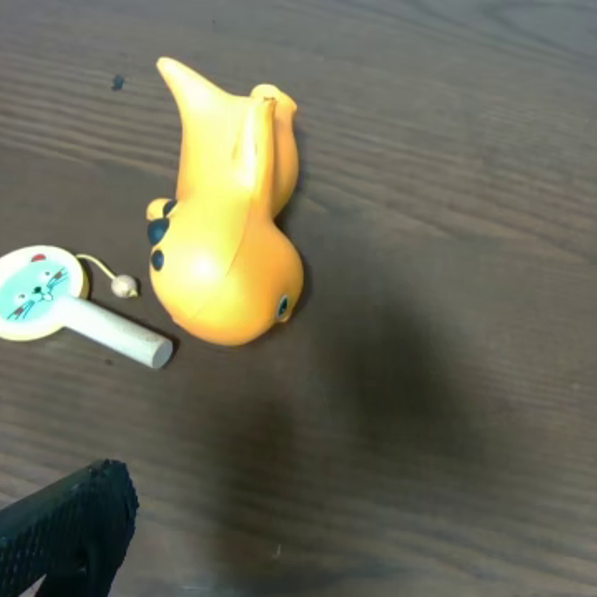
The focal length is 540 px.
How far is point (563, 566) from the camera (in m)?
0.240
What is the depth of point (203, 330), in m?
0.236
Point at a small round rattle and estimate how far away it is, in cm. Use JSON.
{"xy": [32, 289], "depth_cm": 26.0}
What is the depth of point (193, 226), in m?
0.224
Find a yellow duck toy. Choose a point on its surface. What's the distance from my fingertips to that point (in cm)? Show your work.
Where the fingertips would meet: at (374, 489), depth ≈ 9.5 cm
Yellow duck toy: at (228, 264), depth ≈ 22.0 cm
Forward = object depth − fingertip depth = 22.0 − 9.5 = 12.5 cm
Right of the fingertips ≈ -6.1 cm
Down from the fingertips ≈ -4.8 cm
Distance = √(forward² + right² + down²) = √(12.5² + (-6.1)² + (-4.8)²) = 14.7 cm
